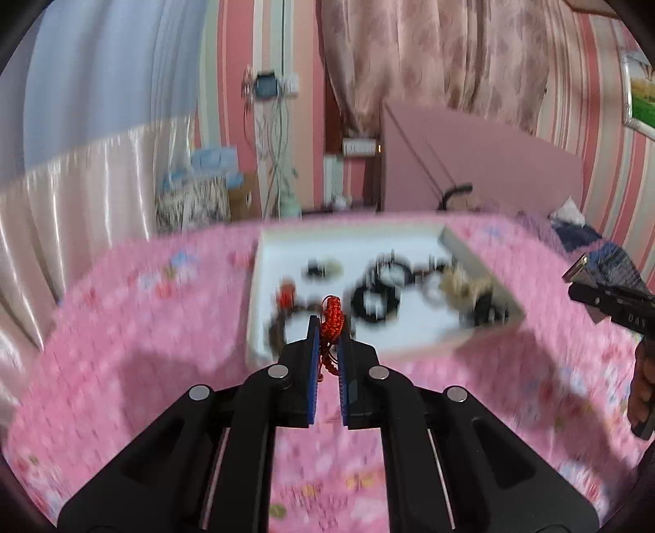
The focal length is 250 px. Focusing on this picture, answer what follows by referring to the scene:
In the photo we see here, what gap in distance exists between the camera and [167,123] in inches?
25.45

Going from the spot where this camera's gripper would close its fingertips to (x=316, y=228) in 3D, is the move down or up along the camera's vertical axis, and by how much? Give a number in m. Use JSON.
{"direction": "up", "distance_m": 0.086}

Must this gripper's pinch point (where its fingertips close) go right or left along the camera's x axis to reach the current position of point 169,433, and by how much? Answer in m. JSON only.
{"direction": "left", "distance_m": 0.043}

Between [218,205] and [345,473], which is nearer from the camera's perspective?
[345,473]

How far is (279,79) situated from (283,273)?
87.0 centimetres

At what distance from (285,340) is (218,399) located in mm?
185

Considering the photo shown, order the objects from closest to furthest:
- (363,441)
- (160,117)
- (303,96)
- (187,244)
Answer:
(363,441)
(187,244)
(160,117)
(303,96)

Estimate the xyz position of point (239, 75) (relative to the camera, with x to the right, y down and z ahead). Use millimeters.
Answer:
(-352, -741, 765)

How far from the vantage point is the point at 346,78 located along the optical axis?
0.790 m

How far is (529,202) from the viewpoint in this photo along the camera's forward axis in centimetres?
116.6

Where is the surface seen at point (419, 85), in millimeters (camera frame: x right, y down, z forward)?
(416, -790, 881)

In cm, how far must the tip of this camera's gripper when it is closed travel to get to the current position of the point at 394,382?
6.2

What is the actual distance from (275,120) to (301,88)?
17.0 cm

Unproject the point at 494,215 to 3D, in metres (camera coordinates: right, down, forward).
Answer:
(0.443, -0.121, 0.559)

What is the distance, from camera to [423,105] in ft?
2.946

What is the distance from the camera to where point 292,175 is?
1.038 metres

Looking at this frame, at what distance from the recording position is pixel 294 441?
168 millimetres

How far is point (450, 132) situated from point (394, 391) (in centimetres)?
121.6

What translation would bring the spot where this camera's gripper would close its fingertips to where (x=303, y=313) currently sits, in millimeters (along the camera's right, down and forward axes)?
(-27, 25, 151)

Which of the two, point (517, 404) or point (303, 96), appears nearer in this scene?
point (517, 404)

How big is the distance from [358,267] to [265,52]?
956mm

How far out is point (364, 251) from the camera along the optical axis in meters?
0.397

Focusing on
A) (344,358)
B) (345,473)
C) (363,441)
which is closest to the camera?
(344,358)

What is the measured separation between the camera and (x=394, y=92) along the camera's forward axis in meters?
0.881

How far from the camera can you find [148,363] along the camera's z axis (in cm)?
20.8

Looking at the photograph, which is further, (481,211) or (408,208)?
(408,208)

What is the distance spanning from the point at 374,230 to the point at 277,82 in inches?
31.89
